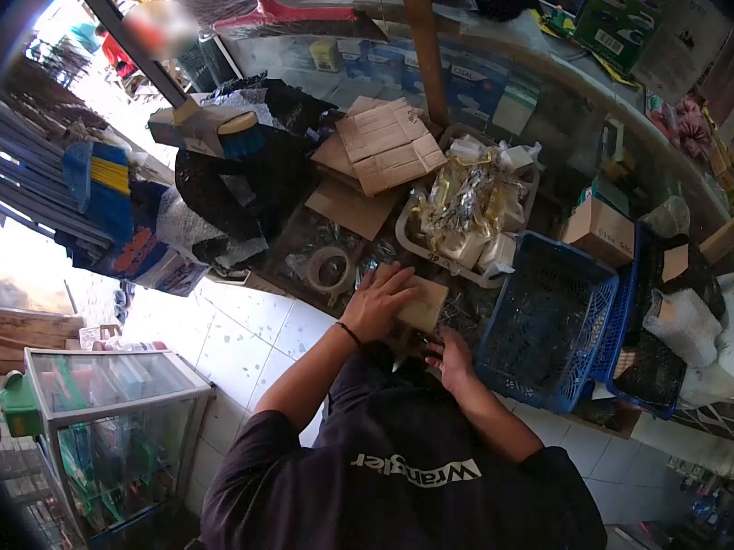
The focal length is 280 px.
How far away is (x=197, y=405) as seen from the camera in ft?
3.965

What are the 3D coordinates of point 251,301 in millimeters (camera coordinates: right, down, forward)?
(-629, 140, 1445)

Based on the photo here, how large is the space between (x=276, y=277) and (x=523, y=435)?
1.893 ft

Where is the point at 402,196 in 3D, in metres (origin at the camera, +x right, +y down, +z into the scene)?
(0.073, -0.167, 0.577)

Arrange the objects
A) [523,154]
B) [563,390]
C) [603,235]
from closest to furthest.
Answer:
[603,235], [563,390], [523,154]

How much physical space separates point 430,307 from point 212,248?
432 millimetres

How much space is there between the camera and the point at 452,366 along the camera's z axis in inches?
16.44

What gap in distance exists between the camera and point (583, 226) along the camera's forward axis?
39.3 centimetres

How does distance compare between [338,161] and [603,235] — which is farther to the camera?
[338,161]

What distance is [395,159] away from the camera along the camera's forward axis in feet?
1.615

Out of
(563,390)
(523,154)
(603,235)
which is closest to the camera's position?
(603,235)

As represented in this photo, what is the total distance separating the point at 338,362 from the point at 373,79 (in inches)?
23.91

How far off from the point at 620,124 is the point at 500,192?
406 millimetres

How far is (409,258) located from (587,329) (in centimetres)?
42.8

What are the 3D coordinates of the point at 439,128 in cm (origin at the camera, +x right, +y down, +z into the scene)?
(15.4, -32.5, 54.9)

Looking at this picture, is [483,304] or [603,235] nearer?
[603,235]

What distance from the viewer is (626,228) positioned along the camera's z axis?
1.194 ft

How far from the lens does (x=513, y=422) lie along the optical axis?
352 millimetres

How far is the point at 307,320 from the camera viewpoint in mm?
1366

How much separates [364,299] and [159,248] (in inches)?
20.91

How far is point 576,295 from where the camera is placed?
1.568 ft

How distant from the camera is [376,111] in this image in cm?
53.2
